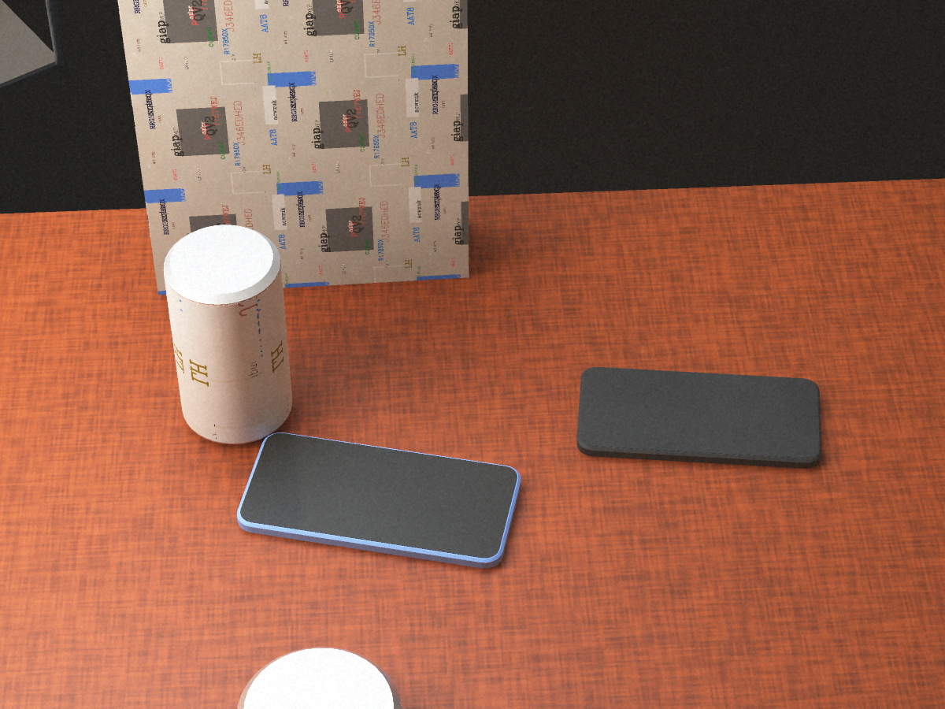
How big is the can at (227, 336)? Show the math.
Real size ≈ 13.2 cm
Opposite edges: (218, 225), (237, 443)
Apparent size = √((237 - 218)² + (443 - 225)²) = 219 px
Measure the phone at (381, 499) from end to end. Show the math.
Real size ≈ 15.5 cm
Opposite edges: (249, 479), (512, 519)
Apparent size = √((512 - 249)² + (519 - 479)²) = 266 px
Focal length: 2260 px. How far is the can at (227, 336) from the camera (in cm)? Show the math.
Depth = focal length × real size / apparent size = 2260 × 13.2 / 219 = 136.2 cm
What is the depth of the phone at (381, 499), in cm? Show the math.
Depth = focal length × real size / apparent size = 2260 × 15.5 / 266 = 131.7 cm
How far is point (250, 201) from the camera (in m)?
1.38
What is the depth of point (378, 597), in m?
1.26
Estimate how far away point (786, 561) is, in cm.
127.5
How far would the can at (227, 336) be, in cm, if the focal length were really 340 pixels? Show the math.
Depth = focal length × real size / apparent size = 340 × 13.2 / 219 = 20.5 cm
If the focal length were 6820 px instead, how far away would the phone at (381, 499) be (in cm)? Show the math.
Depth = focal length × real size / apparent size = 6820 × 15.5 / 266 = 397.4 cm
